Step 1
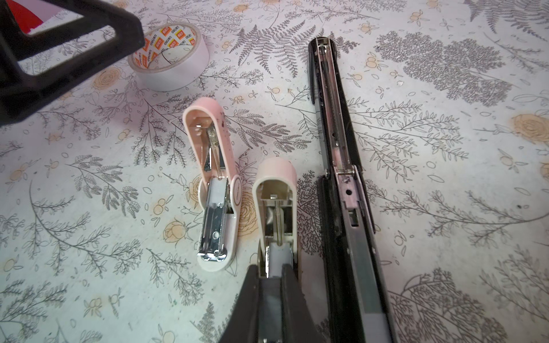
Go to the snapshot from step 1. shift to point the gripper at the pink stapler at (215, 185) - 1.6 inches left and 0.4 inches up
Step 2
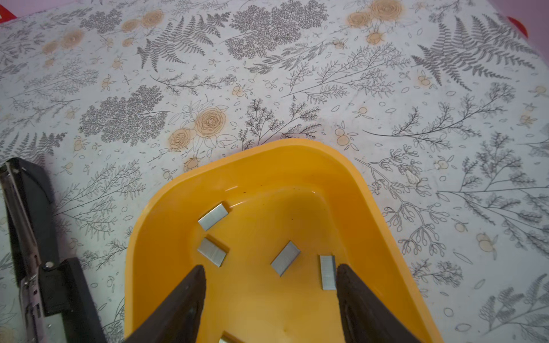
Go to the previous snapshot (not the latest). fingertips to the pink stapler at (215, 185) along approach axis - 2.6 inches
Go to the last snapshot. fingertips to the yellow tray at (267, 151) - 0.0 inches left, 1.2 inches up and 2.8 inches forward
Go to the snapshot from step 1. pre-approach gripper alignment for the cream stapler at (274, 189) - 0.1 inches right and 1.4 inches up
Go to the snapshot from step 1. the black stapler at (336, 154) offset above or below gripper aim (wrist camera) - 1.2 inches up
